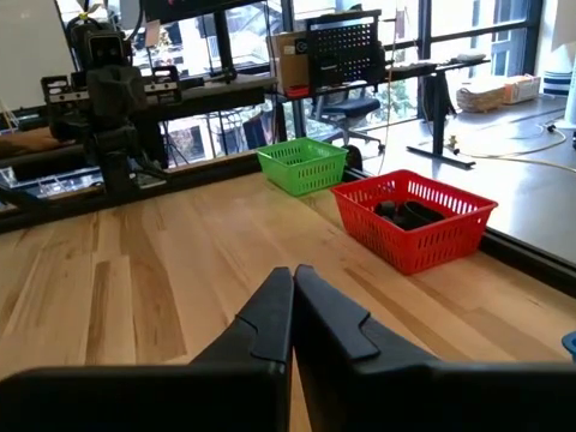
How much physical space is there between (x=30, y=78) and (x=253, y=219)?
2.825 m

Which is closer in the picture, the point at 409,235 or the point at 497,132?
the point at 409,235

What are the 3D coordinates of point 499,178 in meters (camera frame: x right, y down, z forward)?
(1.439, -0.258, 2.764)

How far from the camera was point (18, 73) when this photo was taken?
2.541m

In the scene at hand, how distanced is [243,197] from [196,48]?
2870 millimetres

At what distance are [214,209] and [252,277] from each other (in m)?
0.226

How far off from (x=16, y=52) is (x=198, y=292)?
2.974 m

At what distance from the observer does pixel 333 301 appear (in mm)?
80

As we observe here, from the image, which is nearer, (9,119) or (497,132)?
(9,119)

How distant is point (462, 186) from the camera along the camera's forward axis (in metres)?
2.723

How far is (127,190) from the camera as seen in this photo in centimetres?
69.5

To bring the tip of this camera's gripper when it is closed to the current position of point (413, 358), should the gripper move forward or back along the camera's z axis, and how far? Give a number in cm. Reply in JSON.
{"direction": "back", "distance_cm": 5.1}

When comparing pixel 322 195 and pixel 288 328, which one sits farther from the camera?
pixel 322 195

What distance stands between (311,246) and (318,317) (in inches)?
16.05

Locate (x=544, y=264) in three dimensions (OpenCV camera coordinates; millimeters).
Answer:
(231, 44, 369)

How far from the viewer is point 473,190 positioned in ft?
8.653

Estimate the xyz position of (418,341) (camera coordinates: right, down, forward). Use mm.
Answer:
(103, 100, 319)

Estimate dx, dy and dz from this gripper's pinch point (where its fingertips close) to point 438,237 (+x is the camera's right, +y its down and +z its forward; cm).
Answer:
(14.3, 0.2, 27.9)

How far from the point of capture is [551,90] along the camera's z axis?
456.1 centimetres

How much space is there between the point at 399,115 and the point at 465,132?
640 millimetres

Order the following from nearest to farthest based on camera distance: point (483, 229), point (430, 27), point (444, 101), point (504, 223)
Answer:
1. point (483, 229)
2. point (504, 223)
3. point (444, 101)
4. point (430, 27)

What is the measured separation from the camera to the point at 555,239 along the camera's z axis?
77.64 inches

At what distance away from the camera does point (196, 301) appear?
0.398 m

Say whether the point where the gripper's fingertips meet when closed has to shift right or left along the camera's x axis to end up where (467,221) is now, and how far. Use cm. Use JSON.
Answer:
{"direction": "right", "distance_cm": 17.2}

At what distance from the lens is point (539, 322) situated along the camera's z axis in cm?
32.5

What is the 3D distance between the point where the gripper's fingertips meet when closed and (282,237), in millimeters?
399

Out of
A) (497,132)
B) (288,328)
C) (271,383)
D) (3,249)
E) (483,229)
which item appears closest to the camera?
(271,383)
